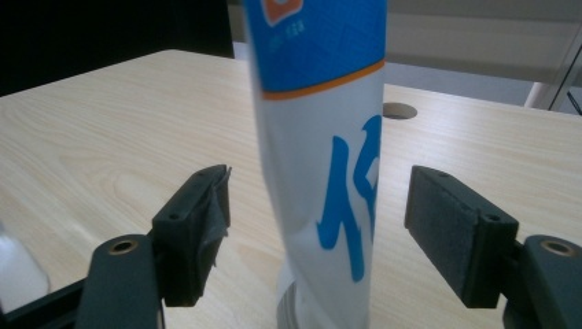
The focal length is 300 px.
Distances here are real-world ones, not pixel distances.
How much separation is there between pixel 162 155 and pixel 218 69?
0.262m

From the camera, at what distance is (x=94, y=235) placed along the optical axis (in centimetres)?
22.1

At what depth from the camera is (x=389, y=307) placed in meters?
0.166

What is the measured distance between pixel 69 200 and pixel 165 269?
9.71 inches

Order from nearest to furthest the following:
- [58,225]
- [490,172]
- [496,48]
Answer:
[58,225]
[490,172]
[496,48]

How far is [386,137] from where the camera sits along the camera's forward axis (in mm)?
312

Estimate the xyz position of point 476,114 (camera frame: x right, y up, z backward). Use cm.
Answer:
(21.7, 5.8, -34.5)

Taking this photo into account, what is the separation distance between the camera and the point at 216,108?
38.8cm

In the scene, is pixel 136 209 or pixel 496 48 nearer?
pixel 136 209

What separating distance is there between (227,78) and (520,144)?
1.286 ft

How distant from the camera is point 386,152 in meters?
0.289

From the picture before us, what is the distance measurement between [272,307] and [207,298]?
3.9cm

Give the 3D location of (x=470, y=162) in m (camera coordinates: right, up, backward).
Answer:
(0.164, 0.002, -0.270)

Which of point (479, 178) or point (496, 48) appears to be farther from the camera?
point (496, 48)

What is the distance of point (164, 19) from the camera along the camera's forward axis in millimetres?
1085

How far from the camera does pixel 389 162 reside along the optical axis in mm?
276

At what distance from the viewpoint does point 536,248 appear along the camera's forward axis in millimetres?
61
